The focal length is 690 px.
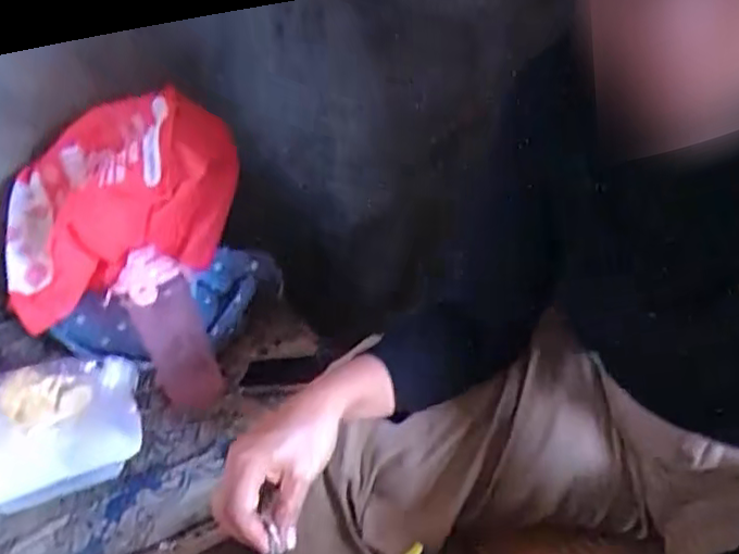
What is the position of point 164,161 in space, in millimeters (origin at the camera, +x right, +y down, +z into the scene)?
(-262, -148, 900)

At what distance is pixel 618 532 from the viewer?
27.36 inches

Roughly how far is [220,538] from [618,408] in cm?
45.4

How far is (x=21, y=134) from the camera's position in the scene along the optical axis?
1.078 meters

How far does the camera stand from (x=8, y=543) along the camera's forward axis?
2.379 feet

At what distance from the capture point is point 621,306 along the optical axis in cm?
61.4

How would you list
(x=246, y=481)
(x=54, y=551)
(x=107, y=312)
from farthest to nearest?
(x=107, y=312) → (x=54, y=551) → (x=246, y=481)

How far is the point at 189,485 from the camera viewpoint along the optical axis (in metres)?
0.781

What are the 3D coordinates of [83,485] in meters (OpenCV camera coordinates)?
(-0.308, 0.224, 0.762)

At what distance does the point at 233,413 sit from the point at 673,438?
1.663ft

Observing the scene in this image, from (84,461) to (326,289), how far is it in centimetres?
39.7

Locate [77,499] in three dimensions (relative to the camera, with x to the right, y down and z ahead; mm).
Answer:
(-310, 237, 753)

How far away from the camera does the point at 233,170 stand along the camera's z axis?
1014 millimetres

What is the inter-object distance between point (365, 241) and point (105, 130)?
15.59 inches

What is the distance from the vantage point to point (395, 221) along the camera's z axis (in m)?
0.803

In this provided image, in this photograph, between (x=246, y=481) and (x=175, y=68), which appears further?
(x=175, y=68)

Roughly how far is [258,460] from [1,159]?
31.07 inches

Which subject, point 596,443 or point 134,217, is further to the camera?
point 134,217

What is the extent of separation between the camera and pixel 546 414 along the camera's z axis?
2.321 ft

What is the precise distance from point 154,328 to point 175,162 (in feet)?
0.709

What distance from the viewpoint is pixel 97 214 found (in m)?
0.855

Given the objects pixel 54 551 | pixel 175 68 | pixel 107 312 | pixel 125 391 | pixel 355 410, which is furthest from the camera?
pixel 175 68
